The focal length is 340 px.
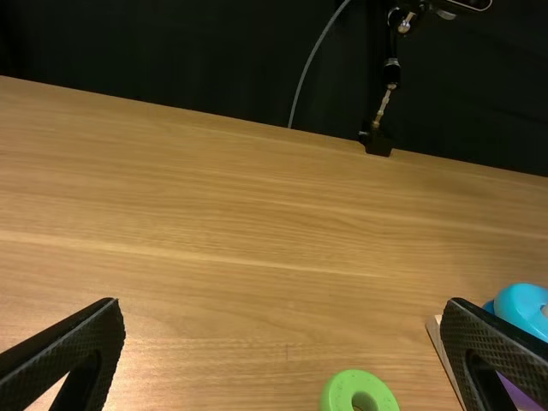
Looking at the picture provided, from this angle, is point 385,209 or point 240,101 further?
point 240,101

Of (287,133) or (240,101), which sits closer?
(287,133)

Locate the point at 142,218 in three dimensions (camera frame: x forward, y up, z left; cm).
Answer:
(33.3, -1.5, 13.4)

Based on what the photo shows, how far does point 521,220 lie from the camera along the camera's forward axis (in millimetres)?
521

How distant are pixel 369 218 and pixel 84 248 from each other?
317 millimetres

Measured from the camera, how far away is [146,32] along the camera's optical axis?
588 millimetres

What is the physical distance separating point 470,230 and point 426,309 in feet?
0.65

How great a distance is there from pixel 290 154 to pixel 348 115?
0.23 metres

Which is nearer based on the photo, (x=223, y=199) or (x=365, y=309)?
(x=365, y=309)

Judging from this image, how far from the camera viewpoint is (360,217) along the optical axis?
424 mm

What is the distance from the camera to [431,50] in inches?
25.37

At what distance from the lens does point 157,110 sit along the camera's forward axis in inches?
21.59

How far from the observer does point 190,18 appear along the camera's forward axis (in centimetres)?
58.0

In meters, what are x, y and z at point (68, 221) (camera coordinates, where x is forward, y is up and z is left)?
(0.307, -0.016, 0.193)

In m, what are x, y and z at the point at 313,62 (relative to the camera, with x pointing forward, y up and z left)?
(0.632, 0.269, -0.070)

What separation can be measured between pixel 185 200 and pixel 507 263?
1.304 ft

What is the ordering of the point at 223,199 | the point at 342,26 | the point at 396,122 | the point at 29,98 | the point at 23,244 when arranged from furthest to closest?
the point at 396,122 → the point at 342,26 → the point at 29,98 → the point at 223,199 → the point at 23,244

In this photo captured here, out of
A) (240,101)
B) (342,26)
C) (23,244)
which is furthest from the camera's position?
(240,101)

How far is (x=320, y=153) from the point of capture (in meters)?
0.56

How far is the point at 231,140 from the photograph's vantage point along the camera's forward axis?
0.52 metres

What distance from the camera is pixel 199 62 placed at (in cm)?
62.2

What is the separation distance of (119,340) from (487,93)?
0.82 metres

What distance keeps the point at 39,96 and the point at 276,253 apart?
44.3 cm
